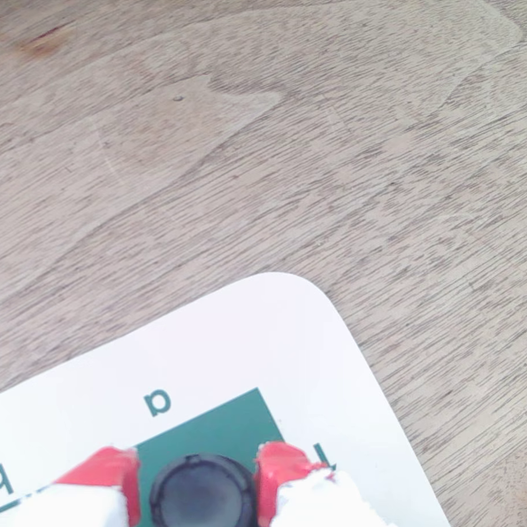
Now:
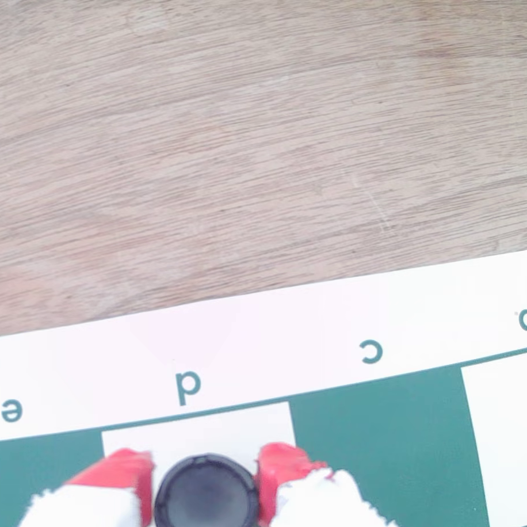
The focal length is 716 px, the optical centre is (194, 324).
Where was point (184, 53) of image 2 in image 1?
out of view
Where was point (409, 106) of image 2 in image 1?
out of view
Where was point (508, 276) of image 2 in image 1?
out of view
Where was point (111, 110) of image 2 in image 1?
out of view
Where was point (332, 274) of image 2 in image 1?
out of view
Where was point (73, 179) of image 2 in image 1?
out of view
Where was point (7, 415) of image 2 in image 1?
out of view
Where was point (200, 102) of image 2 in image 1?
out of view
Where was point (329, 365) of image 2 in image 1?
out of view
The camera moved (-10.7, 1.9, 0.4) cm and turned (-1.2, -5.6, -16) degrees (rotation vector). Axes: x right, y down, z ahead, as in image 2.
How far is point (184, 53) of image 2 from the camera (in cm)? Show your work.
Match in image 1: out of view, so can't triangulate
Depth by eye: about 16.8 cm
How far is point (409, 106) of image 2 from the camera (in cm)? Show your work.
Match in image 1: out of view, so can't triangulate
Depth by eye: about 15.9 cm
